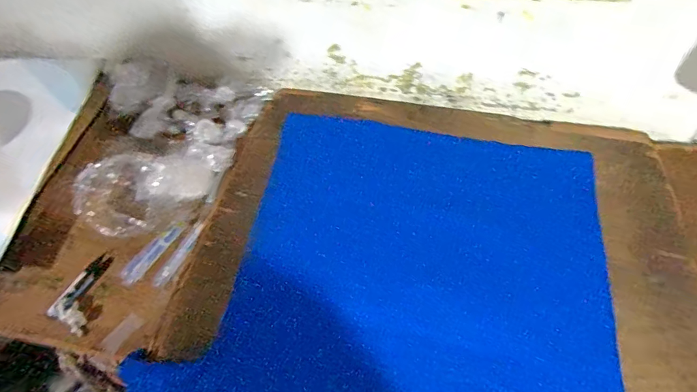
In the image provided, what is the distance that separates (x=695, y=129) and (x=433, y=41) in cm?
53.4

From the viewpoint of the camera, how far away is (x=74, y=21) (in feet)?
4.002

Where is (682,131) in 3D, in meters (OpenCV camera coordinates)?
(0.652, -0.126, 0.787)

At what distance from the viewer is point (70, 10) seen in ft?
3.885

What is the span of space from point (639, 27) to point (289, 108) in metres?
0.653

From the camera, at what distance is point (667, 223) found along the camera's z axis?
65.8 centimetres

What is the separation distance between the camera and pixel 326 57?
0.824 meters

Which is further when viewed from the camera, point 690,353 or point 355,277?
point 355,277

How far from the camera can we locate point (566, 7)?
64.5 cm

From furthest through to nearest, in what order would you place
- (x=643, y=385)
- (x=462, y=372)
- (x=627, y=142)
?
(x=627, y=142) > (x=462, y=372) > (x=643, y=385)

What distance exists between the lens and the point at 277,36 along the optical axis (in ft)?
2.597

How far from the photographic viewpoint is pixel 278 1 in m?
0.716

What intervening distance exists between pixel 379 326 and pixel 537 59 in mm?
568

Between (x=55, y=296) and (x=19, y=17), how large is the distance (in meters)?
0.849

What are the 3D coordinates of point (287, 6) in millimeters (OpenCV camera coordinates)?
(-109, -339, 722)

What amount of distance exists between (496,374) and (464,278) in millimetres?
166

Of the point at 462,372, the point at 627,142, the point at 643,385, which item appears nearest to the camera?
the point at 643,385

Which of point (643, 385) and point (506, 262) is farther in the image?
point (506, 262)

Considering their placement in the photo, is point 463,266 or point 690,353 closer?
point 690,353

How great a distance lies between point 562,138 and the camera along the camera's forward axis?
0.792 meters

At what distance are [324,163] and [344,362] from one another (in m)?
0.369

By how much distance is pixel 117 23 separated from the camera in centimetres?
134.0

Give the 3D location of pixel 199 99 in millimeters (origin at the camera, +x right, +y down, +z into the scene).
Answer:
(-321, -207, 867)
